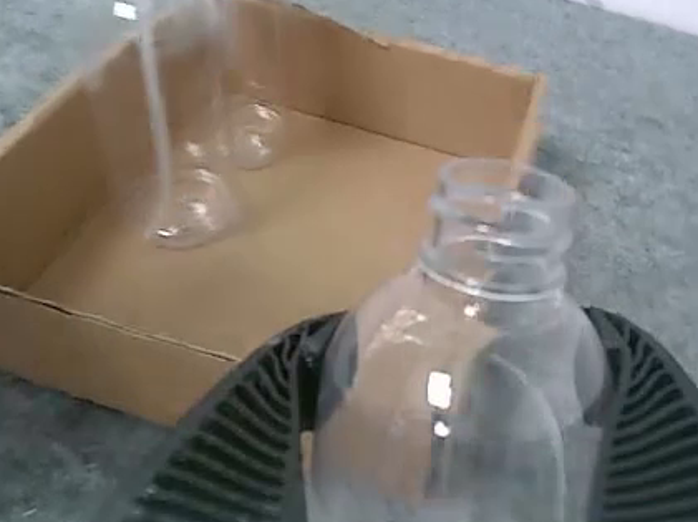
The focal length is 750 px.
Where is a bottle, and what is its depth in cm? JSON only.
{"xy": [463, 378], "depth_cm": 10.5}
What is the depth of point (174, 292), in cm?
24.6
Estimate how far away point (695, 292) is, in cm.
26.1
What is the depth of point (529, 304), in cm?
10.9
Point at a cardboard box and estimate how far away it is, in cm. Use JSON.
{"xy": [62, 254], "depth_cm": 24.8}
